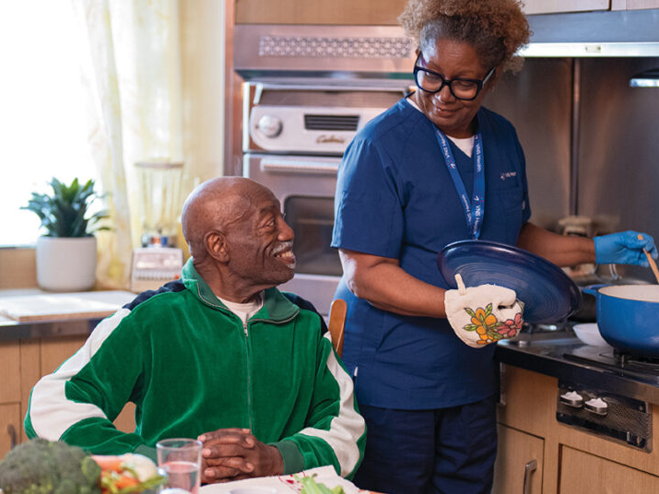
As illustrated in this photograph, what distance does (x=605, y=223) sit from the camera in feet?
8.97

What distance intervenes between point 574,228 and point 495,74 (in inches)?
36.8

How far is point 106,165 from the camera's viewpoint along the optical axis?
3.08m

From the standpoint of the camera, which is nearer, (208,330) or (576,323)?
(208,330)

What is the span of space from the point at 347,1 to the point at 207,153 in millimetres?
930

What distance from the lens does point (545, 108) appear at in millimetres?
2790

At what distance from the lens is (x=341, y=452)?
1571mm

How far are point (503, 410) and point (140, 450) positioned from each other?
1119 mm

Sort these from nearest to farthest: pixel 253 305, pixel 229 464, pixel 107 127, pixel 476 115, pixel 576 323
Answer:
1. pixel 229 464
2. pixel 253 305
3. pixel 476 115
4. pixel 576 323
5. pixel 107 127

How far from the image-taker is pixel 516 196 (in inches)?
81.1

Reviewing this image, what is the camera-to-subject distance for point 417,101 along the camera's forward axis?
1.99 metres

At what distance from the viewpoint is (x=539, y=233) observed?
2240 millimetres

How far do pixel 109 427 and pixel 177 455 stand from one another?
0.42m

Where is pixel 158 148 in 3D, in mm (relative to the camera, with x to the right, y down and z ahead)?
(-634, -364, 3252)

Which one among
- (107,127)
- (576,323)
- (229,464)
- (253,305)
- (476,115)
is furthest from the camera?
(107,127)

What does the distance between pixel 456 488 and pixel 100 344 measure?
92 cm

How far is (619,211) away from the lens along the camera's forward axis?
2.69 metres

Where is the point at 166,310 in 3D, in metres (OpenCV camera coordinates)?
(-0.30, 0.11, 1.60)

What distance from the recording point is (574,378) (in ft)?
6.48

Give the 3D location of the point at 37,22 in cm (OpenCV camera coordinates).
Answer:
(-104, -80, 316)

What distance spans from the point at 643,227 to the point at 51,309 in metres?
1.78

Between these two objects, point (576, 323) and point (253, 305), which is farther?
point (576, 323)

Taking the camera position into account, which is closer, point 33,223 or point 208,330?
point 208,330
